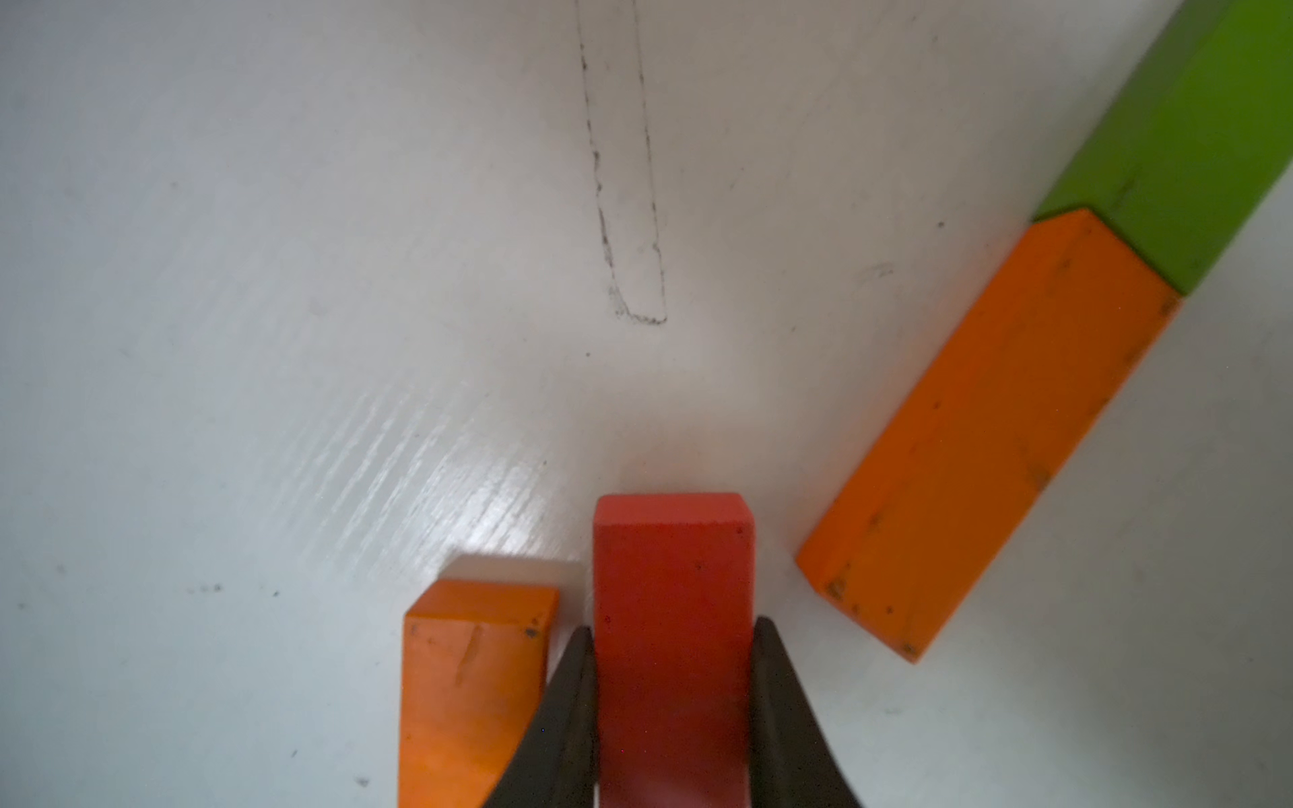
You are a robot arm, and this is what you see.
<question>Distance of the red block at (675, 543) from the lens?</question>
<answer>3.1 inches</answer>
<question>depth of the orange block at (1075, 307)</question>
<answer>3.4 inches</answer>
<question>How far does the camera sit from the green block at (1182, 158)?</question>
<answer>3.3 inches</answer>
<question>What's the physical length of the orange block at (1075, 307)?</question>
<answer>3.3 inches</answer>
